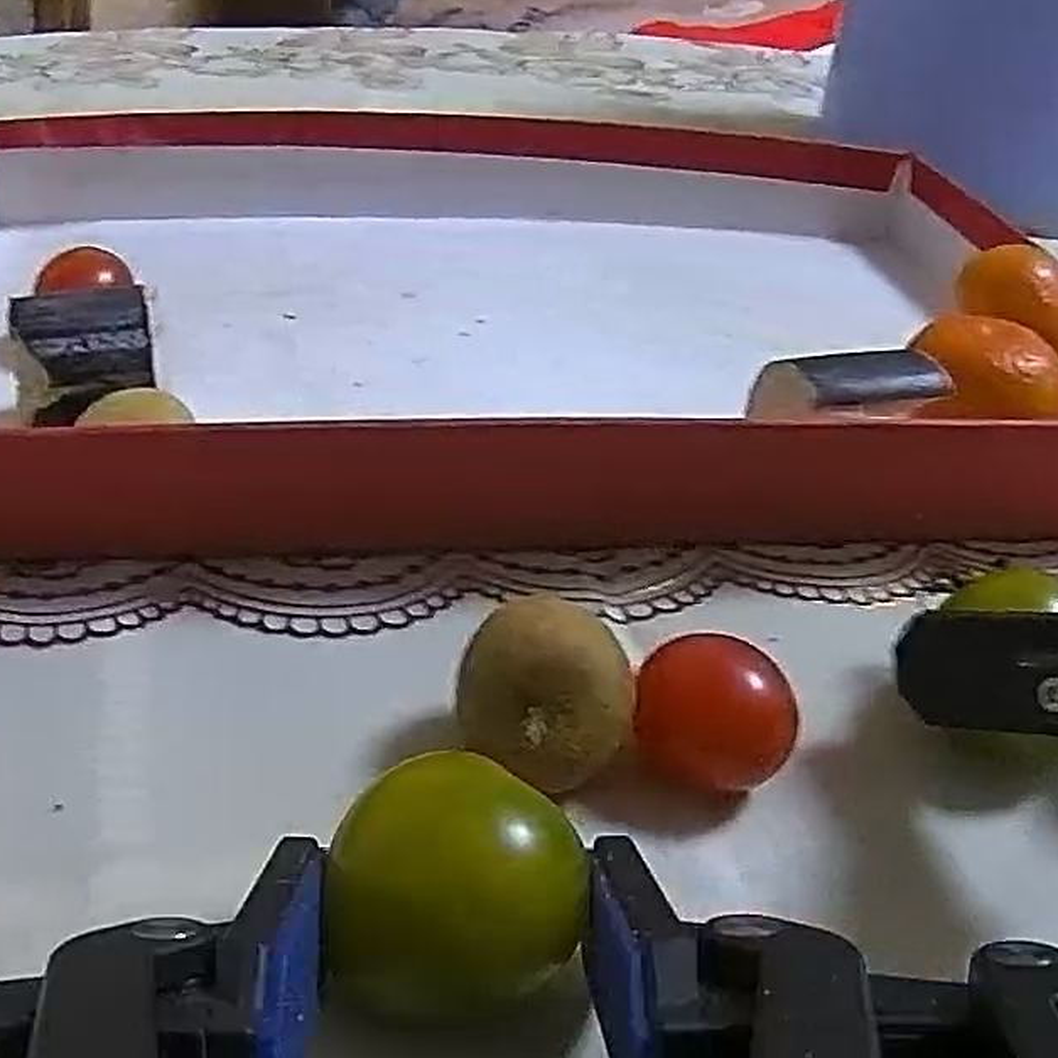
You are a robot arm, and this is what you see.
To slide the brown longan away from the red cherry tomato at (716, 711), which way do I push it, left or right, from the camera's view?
Left.
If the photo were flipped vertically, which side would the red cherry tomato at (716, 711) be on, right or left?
Right.
